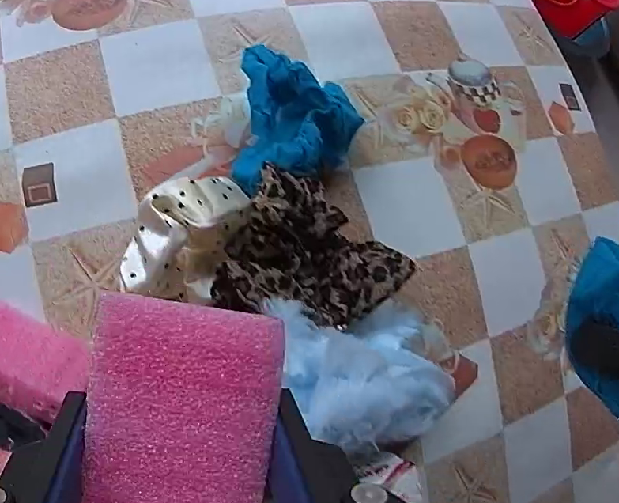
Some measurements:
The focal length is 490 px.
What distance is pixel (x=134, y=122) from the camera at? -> 27.0 cm
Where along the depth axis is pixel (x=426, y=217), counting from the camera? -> 31.1 cm
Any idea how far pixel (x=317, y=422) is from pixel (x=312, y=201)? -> 11.4 cm
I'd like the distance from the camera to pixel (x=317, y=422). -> 16.9 cm
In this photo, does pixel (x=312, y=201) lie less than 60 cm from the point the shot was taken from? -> yes
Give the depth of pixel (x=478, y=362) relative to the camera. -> 30.3 cm
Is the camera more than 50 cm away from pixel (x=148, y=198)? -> no
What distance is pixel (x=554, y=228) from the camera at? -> 34.4 cm
